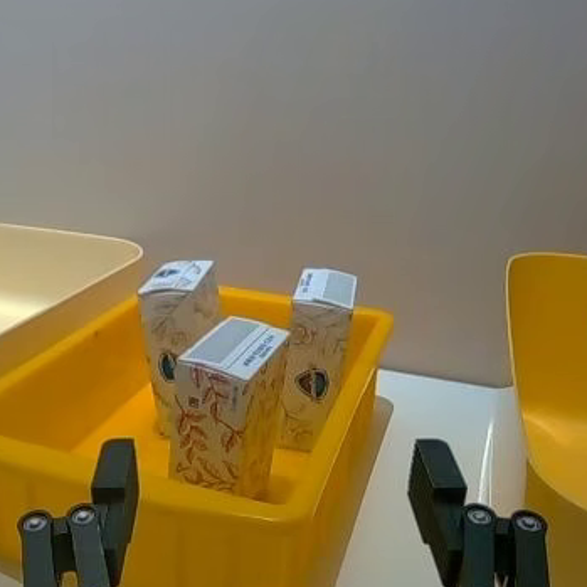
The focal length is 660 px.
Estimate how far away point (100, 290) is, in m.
0.475
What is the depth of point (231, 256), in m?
0.549
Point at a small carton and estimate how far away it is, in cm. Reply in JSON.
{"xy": [323, 301], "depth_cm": 36.8}
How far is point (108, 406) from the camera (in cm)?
43.8
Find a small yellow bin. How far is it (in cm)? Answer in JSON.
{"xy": [283, 542], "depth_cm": 25.1}
